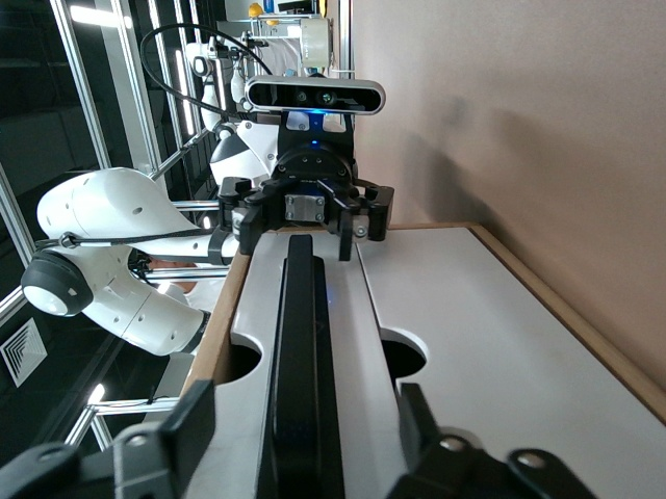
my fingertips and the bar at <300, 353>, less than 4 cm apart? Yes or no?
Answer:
yes
